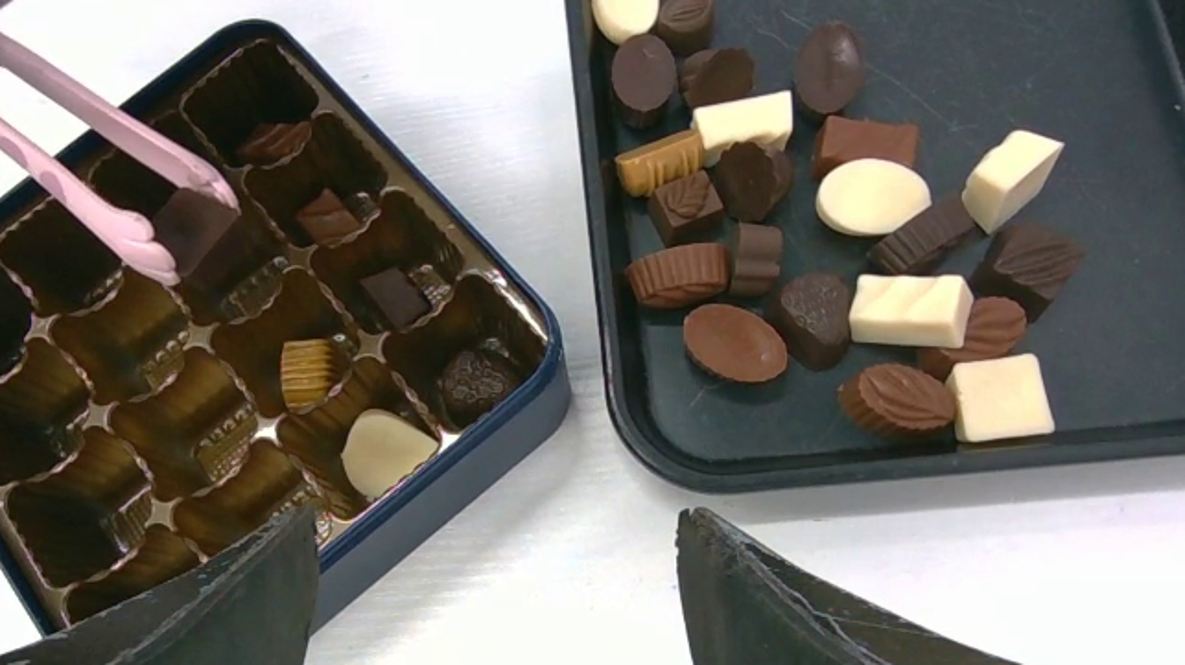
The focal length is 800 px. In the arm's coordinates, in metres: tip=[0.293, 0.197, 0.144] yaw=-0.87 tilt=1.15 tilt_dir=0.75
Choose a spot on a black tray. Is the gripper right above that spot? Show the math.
Black tray: at (1139, 72)
Spot straight below the gripper: (539, 582)
Offset right in the picture ≈ 0.232 m
Offset up in the picture ≈ 0.189 m
Picture right, in the arm's axes = (cos(yaw), sin(yaw)) = (cos(-0.87), sin(-0.87)) = (0.645, -0.764)
Picture up, in the arm's axes = (-sin(yaw), cos(yaw)) = (0.764, 0.645)
Move = offset right × picture right + offset up × picture up = 0.232 × (0.645, -0.764) + 0.189 × (0.764, 0.645) = (0.294, -0.055) m
New position = tip + move = (0.293, 0.197) + (0.294, -0.055) = (0.587, 0.142) m
Length of the move = √(0.294² + (-0.055)²) = 0.299 m
Lined up (within 0.02 m)? 0.299 ≥ 0.02, so no
